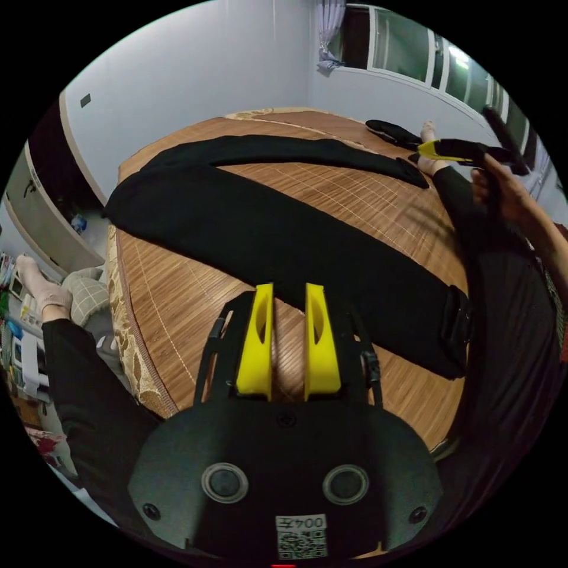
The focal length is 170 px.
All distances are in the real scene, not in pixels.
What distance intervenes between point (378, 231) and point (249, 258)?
0.24m

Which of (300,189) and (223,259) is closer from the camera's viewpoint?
(223,259)

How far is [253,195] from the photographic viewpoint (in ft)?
1.00

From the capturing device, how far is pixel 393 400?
0.16m

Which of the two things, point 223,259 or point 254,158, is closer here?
point 223,259

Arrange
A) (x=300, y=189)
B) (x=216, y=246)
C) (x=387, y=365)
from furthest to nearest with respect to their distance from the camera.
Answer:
(x=300, y=189), (x=216, y=246), (x=387, y=365)

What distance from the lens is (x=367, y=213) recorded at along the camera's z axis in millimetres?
299

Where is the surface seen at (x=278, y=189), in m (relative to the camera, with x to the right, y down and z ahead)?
(-0.016, -0.215, 0.324)

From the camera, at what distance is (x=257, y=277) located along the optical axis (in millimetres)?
224

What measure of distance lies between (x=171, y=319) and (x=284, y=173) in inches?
15.83

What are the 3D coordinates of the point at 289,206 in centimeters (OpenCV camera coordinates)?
(0.5, -15.6, 29.4)

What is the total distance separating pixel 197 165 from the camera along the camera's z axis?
361 mm

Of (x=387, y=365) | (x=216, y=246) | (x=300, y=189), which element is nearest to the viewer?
(x=387, y=365)

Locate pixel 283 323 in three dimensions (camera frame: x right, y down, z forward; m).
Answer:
(-0.003, 0.042, 0.200)

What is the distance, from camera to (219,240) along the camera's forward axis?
9.78 inches

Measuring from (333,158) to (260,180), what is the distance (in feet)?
0.75

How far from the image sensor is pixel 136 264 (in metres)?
0.23

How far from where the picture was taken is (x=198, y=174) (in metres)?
0.34

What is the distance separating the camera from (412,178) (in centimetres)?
37.2

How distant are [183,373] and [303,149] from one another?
596 millimetres

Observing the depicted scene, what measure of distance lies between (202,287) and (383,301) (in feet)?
0.85

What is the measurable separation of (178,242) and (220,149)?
41.0 cm
